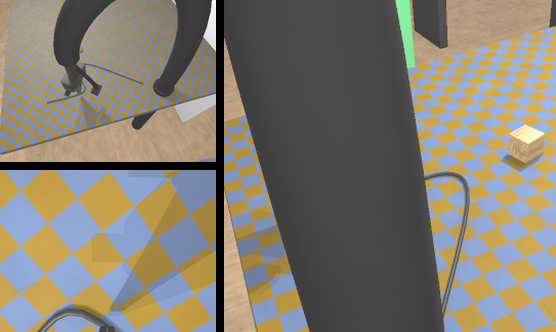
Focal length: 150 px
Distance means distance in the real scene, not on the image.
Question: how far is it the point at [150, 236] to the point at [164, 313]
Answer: 2.6 inches

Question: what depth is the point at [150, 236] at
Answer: 4.2 inches

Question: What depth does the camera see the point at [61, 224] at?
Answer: 4.2 inches

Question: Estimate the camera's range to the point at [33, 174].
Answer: 3.9 inches

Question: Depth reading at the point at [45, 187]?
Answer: 3.9 inches

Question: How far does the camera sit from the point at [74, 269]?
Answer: 4.5 inches

